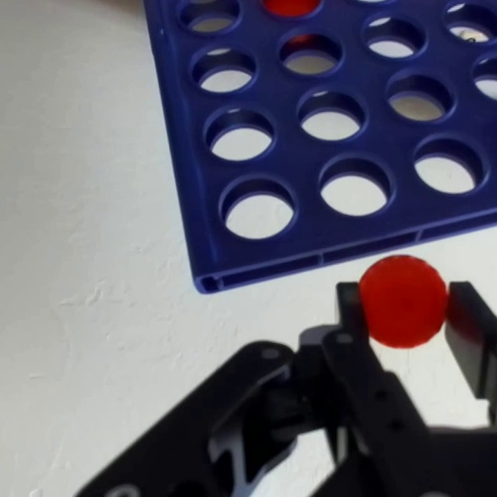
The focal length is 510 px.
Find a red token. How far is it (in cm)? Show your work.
Location: (403, 288)
Edges: (395, 256), (415, 346)
Apparent size = √((415 - 395)² + (346 - 256)²) = 92 px
Real size ≈ 2.9 cm
Distance = focal length × real size / apparent size = 510 × 2.9 / 92 = 16.1 cm
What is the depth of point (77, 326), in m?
0.246
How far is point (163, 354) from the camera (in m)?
0.265
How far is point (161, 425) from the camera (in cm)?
9.4
